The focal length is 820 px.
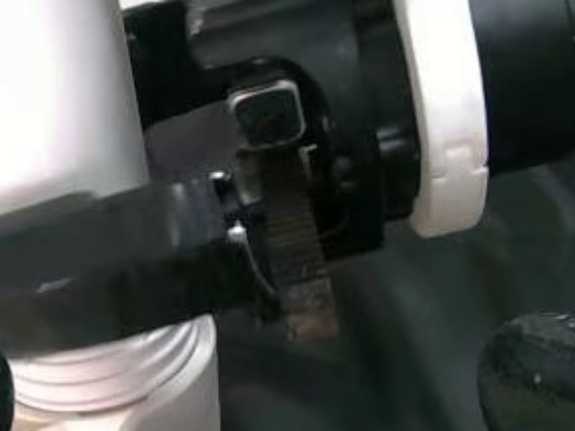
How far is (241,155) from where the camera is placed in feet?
0.430

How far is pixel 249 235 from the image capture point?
5.09 inches

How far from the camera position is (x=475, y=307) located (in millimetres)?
250

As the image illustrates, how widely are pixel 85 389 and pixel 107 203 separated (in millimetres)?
57

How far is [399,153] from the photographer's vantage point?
5.35 inches

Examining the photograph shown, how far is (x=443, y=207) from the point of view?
141 millimetres

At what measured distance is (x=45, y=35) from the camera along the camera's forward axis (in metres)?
0.148

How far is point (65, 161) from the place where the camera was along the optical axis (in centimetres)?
15.2

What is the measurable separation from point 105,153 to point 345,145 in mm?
49

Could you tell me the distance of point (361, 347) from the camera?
0.236 metres

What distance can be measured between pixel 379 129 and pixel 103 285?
5.0cm

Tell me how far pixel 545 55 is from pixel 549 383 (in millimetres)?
69

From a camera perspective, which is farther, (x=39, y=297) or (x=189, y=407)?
(x=189, y=407)

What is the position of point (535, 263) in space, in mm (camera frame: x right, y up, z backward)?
(77, -16, -267)

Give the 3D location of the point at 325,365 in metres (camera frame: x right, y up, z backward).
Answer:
(0.010, -0.042, -0.229)

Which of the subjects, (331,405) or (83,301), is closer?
(83,301)

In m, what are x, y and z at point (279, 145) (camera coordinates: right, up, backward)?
(-0.002, 0.011, -0.129)

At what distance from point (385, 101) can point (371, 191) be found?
0.014 metres

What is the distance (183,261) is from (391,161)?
38 millimetres

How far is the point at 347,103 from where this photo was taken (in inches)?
5.20
